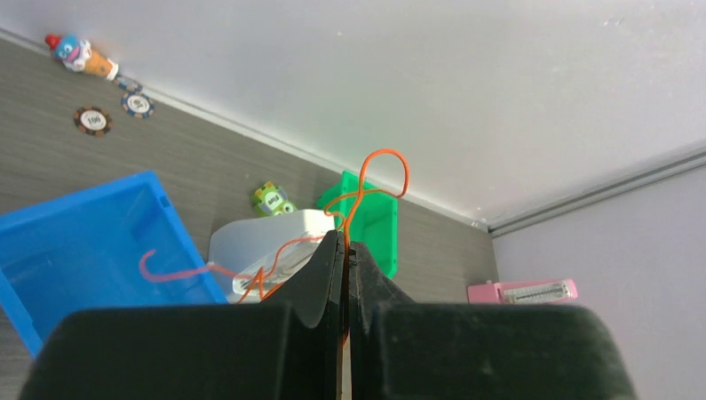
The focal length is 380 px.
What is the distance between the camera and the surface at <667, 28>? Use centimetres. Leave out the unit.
48.7
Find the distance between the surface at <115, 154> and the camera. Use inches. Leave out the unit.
19.1
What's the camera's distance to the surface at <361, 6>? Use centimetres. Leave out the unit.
45.7
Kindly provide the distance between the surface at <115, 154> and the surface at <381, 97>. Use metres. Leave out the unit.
0.375
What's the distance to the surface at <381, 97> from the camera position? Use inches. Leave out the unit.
23.4
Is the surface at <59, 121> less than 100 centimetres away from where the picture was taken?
yes
